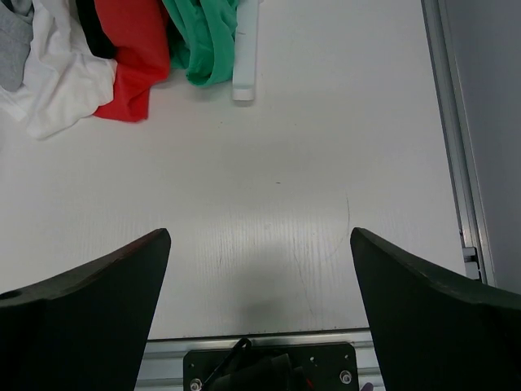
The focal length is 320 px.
The grey garment @ (15,46): how far in front of the fingers, along the direction the hand points (centimeters)? Answer: ~30.8 centimeters
I need to line up with the grey garment @ (15,46). How far sideways (centimeters)? Answer: Left 30.1 centimeters
